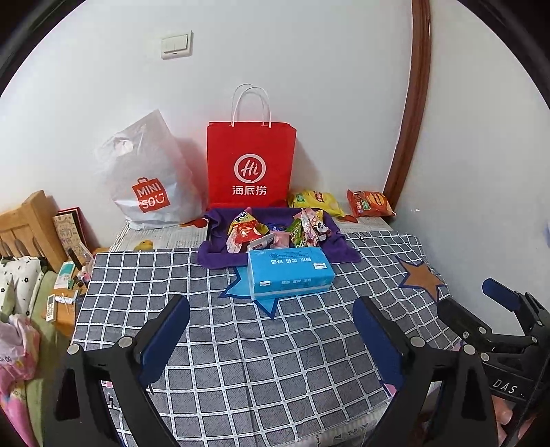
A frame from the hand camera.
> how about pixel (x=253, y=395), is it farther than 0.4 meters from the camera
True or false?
false
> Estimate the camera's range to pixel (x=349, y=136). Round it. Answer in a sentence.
Pixel (x=349, y=136) sits 63 centimeters from the camera.
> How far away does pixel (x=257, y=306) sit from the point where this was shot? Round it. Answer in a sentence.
The range from the camera to pixel (x=257, y=306) is 38 centimeters.
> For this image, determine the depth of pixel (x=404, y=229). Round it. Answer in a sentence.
The distance between the lens and pixel (x=404, y=229) is 74 centimeters.
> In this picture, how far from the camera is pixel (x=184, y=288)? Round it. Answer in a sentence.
Pixel (x=184, y=288) lies at roughly 39 centimeters from the camera.
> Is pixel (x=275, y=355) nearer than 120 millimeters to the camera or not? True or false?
false
